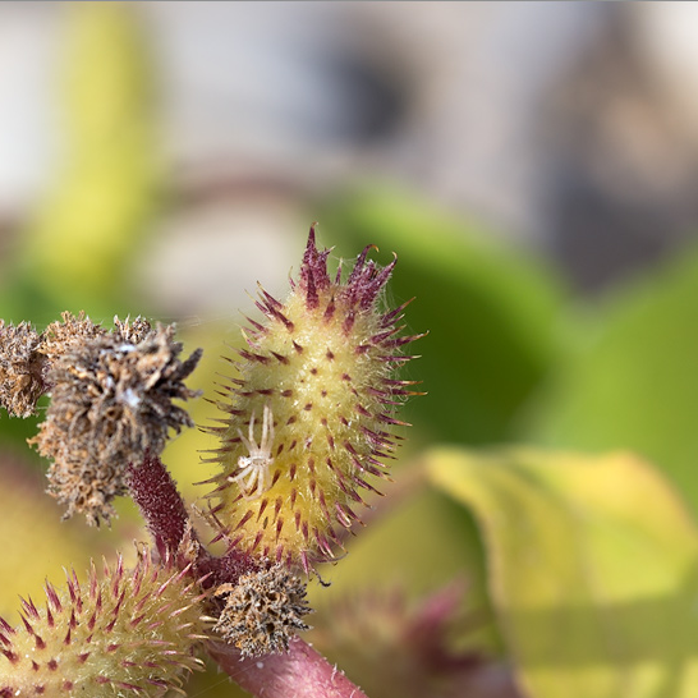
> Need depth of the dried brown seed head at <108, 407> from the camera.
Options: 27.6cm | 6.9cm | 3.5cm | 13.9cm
13.9cm
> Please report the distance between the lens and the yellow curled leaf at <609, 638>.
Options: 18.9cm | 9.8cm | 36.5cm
18.9cm
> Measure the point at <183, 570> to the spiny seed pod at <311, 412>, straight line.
1.4cm
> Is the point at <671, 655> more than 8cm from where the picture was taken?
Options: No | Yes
Yes
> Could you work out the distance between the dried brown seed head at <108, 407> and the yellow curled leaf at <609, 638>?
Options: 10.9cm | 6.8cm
6.8cm
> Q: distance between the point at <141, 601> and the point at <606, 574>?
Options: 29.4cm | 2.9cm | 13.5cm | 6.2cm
6.2cm
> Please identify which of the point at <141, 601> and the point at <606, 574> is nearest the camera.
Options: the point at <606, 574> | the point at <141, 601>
the point at <141, 601>
